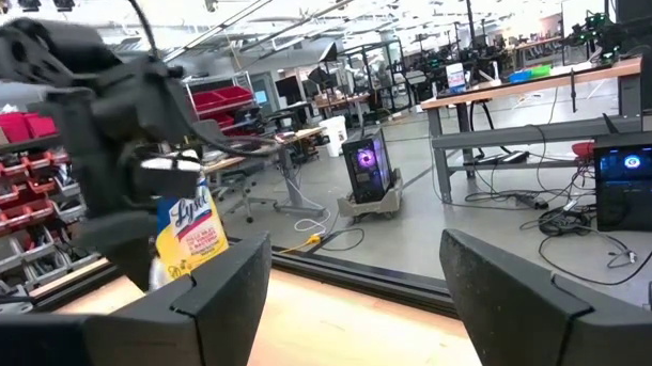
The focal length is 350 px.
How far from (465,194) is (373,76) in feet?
8.979

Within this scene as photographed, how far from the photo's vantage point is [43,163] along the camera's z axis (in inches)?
71.38

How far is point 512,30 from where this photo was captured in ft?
13.789

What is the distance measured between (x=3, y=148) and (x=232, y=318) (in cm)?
229.2

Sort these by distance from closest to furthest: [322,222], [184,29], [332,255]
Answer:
[332,255], [322,222], [184,29]

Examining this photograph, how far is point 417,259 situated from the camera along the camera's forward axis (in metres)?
1.986

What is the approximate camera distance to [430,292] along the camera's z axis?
0.379 metres

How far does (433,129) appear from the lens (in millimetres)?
2379

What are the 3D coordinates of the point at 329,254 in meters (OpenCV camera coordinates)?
(0.024, 0.473, 2.301)

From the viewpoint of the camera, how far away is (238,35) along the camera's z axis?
4699mm

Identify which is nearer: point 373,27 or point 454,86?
point 454,86

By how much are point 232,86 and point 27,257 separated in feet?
11.430

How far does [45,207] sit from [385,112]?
4002mm

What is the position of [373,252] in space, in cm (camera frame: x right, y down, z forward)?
(29.8, 43.6, 219.1)

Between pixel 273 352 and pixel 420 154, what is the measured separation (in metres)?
3.899

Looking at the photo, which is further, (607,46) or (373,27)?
(373,27)

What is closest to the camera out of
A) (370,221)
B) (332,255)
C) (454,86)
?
(454,86)

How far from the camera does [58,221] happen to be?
1899 mm

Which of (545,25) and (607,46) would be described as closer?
(607,46)

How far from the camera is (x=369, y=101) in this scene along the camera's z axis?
487.4cm

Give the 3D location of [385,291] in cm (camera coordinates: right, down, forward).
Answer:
(7.0, 12.9, 41.1)

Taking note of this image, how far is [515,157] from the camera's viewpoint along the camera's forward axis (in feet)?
8.257

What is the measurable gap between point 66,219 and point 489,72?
103.19 inches
